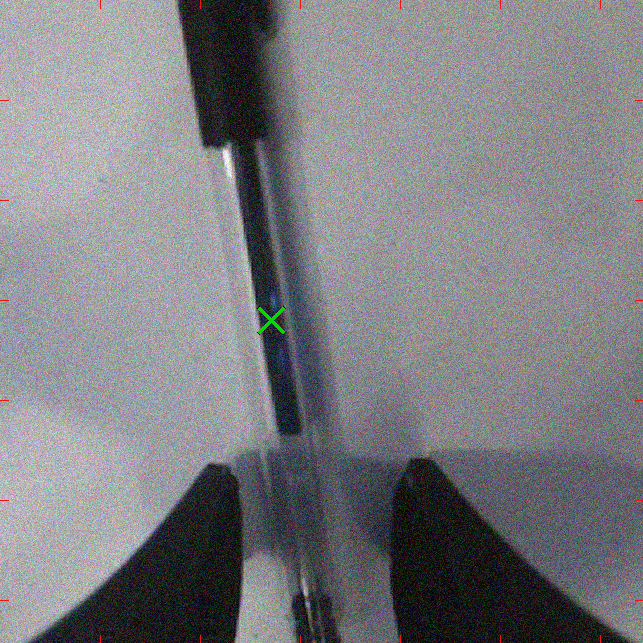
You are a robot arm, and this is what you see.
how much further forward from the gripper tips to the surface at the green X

0.3 inches from the fingertips.

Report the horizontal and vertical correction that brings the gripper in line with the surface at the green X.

Slide 0.3 inches left and 1.0 inches up.

